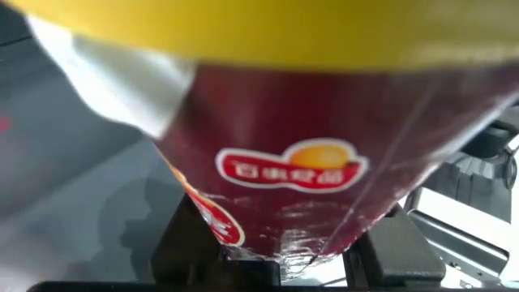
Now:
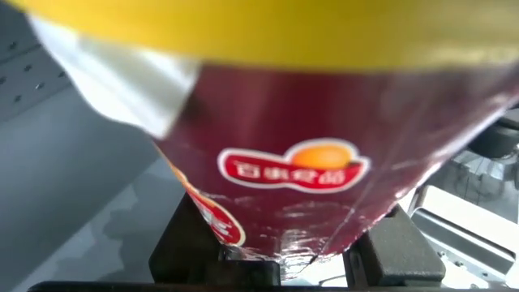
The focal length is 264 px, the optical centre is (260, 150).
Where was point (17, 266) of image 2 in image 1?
[124, 131]
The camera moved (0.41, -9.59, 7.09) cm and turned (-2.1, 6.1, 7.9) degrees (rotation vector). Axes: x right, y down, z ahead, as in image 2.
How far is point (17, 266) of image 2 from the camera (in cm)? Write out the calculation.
Same point in image 1: (124, 131)
Lens distortion: too large to triangulate
Depth ≈ 19.5 cm
